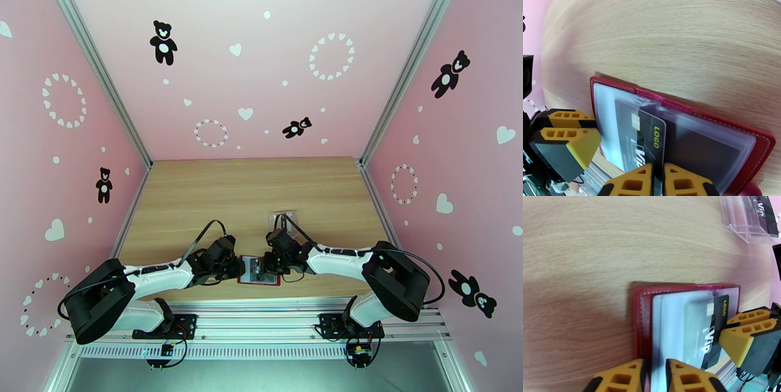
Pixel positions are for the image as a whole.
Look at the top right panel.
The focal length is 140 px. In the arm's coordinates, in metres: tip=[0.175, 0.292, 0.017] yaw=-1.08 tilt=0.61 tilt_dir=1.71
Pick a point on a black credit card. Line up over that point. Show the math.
Black credit card: at (642, 138)
Where the gripper would land: (659, 168)
Gap right in the image ~ -0.017 m
Gap up in the image ~ 0.019 m
Image right, in the arm's axes = (cos(yaw), sin(yaw)) = (cos(-1.08), sin(-1.08)) = (0.471, -0.882)
Image up, in the arm's axes = (-sin(yaw), cos(yaw)) = (0.882, 0.471)
Move = gap right * image right + gap up * image up = -0.017 * (0.471, -0.882) + 0.019 * (0.882, 0.471) = (0.009, 0.024) m
New position = tip + move = (0.175, 0.292) + (0.009, 0.024) = (0.184, 0.316) m
Distance to move = sqrt(0.009**2 + 0.024**2) = 0.026 m
Lined up before moving (within 0.02 m)? 0.026 >= 0.02, so no
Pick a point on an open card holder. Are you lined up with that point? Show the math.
Open card holder: at (717, 119)
Where the gripper would land: (659, 168)
Gap right in the image ~ 0.032 m
Gap up in the image ~ 0.042 m
Image right, in the arm's axes = (cos(yaw), sin(yaw)) = (cos(-1.08), sin(-1.08)) = (0.471, -0.882)
Image up, in the arm's axes = (-sin(yaw), cos(yaw)) = (0.882, 0.471)
Move = gap right * image right + gap up * image up = 0.032 * (0.471, -0.882) + 0.042 * (0.882, 0.471) = (0.052, -0.008) m
New position = tip + move = (0.175, 0.292) + (0.052, -0.008) = (0.227, 0.284) m
Distance to move = sqrt(0.052**2 + (-0.008)**2) = 0.053 m
Lined up (within 0.02 m)? 0.053 >= 0.02, so no
